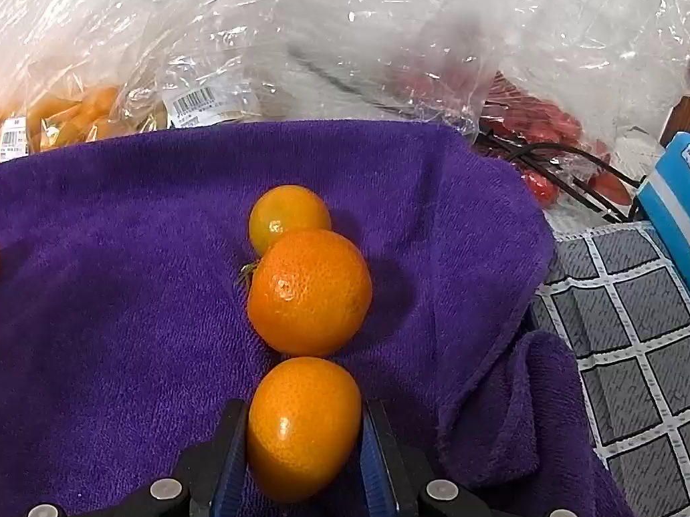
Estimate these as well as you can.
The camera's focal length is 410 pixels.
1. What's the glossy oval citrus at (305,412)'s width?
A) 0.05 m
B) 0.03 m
B)
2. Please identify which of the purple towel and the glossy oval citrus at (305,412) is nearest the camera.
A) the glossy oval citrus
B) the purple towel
A)
